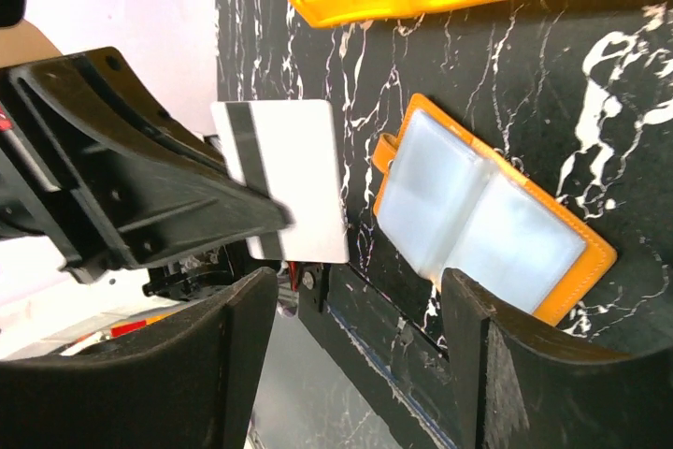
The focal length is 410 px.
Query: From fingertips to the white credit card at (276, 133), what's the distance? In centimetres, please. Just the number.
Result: 7.6
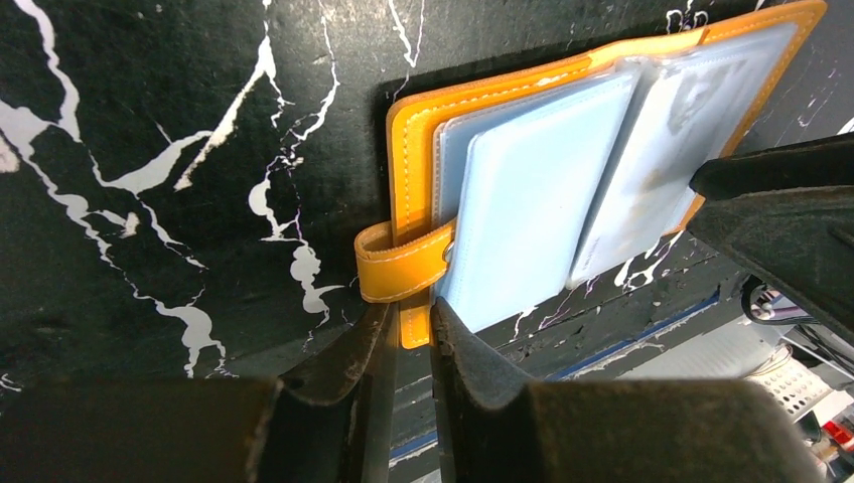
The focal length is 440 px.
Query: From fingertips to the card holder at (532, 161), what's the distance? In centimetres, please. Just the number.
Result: 6.0
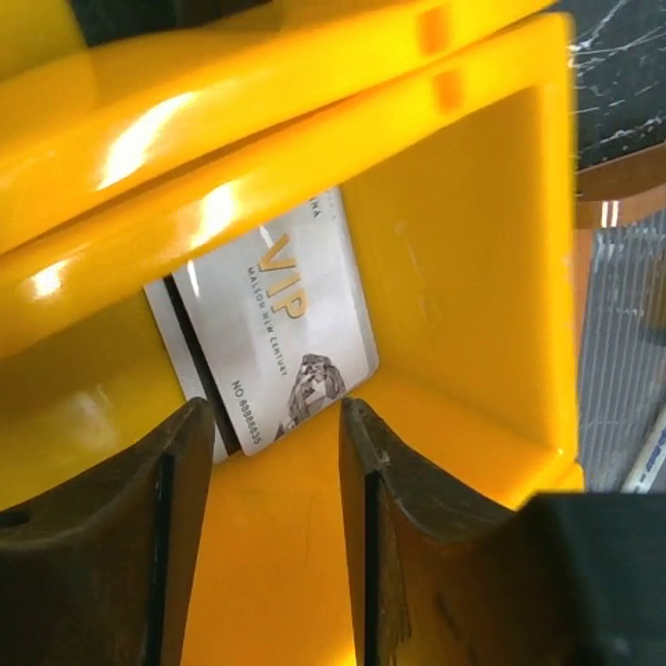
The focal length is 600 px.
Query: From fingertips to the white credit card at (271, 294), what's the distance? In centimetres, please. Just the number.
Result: 4.3
